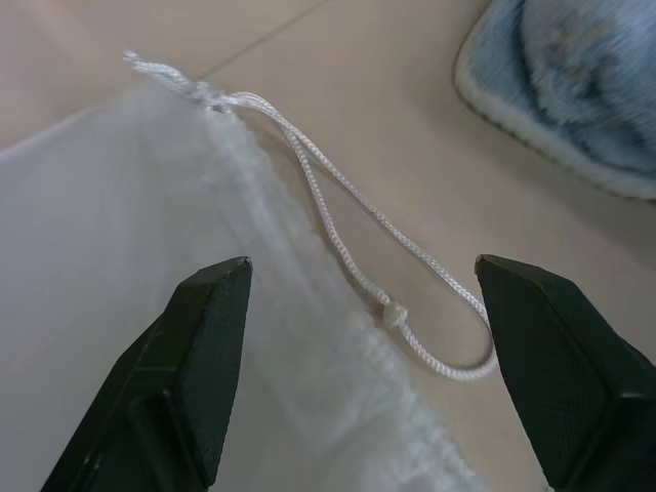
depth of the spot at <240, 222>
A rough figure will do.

15 cm

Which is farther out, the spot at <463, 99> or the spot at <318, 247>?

The spot at <463, 99>

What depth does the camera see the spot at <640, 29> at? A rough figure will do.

13 cm

